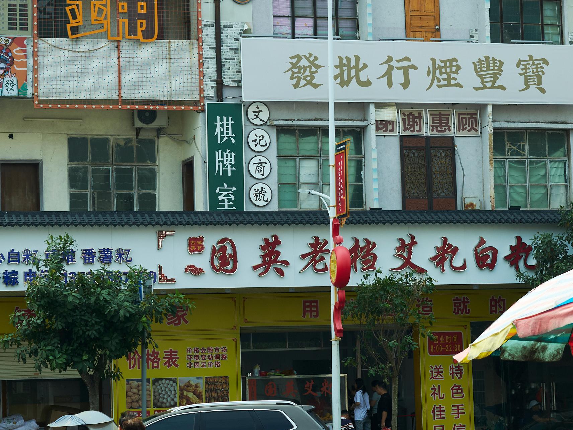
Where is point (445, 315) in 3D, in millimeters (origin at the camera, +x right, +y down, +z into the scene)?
(3208, 2040, 32270)

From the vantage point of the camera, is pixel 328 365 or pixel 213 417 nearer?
pixel 213 417

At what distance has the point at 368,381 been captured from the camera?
31731mm

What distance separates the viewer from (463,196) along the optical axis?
32.2 m

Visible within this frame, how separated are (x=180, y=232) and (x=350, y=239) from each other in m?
3.17

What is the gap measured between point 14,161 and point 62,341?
5.99 metres

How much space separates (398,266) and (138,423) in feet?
53.4

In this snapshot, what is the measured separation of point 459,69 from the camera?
1251 inches

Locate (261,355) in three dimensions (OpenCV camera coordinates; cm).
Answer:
(-49, 274, 3152)

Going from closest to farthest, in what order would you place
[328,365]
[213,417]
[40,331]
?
[213,417], [40,331], [328,365]

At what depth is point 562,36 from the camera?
108ft

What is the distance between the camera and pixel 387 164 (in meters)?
31.9

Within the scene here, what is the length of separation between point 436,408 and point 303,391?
2735 millimetres

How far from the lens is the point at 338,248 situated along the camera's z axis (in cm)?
2663

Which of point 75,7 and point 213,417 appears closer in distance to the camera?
point 213,417

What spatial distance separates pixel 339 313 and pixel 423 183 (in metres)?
5.82

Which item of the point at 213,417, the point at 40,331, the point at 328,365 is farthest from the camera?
the point at 328,365

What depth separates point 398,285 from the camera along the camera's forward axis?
94.0ft

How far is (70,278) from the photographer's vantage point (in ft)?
90.8

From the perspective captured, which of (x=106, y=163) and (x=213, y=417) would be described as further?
(x=106, y=163)

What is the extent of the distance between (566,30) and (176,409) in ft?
46.8

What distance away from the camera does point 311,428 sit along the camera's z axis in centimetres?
2259

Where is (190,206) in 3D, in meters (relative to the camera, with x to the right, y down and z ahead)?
(-1.91, -0.17, 32.02)
